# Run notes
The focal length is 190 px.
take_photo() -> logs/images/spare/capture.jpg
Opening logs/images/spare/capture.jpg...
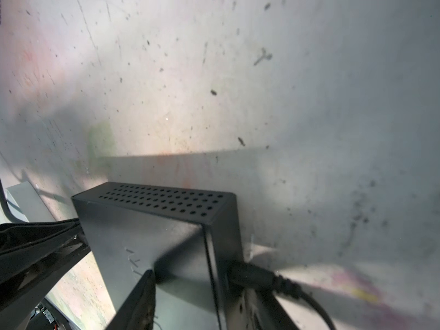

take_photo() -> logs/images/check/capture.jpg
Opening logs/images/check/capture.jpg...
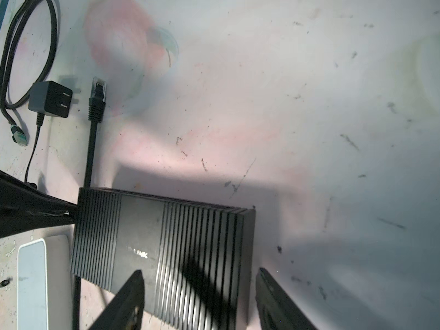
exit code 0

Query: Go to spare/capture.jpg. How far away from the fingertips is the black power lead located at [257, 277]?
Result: Roughly 1.3 in.
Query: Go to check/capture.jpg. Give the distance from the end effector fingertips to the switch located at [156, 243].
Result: The gap is 1.2 in.
